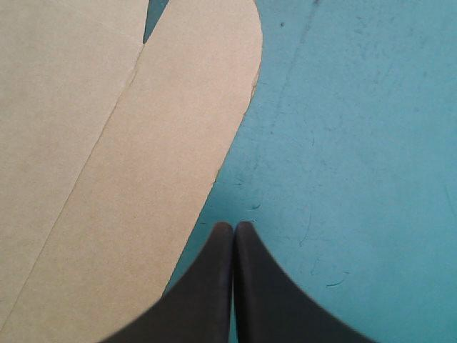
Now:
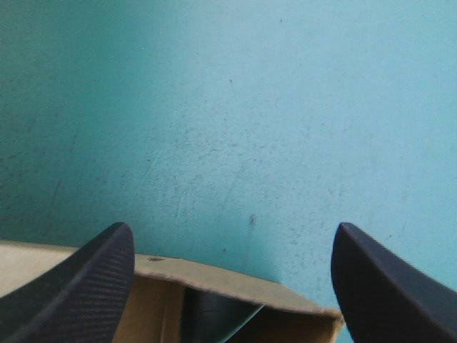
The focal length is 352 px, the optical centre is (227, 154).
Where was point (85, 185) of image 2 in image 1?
out of view
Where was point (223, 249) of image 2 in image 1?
[279, 24]
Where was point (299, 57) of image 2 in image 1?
out of view
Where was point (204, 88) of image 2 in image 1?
out of view
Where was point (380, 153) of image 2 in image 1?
out of view
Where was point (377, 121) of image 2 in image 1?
out of view
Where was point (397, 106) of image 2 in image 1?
out of view
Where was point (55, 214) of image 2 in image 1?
out of view
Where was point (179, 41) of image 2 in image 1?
out of view
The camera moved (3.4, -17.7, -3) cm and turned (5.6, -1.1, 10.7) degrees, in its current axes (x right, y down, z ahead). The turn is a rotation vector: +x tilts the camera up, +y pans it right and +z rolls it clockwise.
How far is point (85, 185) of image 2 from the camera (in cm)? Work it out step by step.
In image 1: out of view, so can't triangulate
Depth ≈ 34.8 cm
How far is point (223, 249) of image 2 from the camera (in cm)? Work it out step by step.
In image 1: (279, 24)
Lens distortion: small
With the camera's turn undone = (279, 24) rotated by (-5.6, 1.1, -10.7) degrees = (263, 54)
Disparity in y = 54 − 249 = -195 px
Pixels from centre = 54 − 154 = -100 px
Depth = (focal length × move down − pixels from centre × move ahead) ÷ disparity = (352 × (-17.7) − (-100) × (-3)) ÷ (-195) = (-6230.4 − 300) ÷ (-195) = -6530.4 ÷ (-195) = 33.5 cm
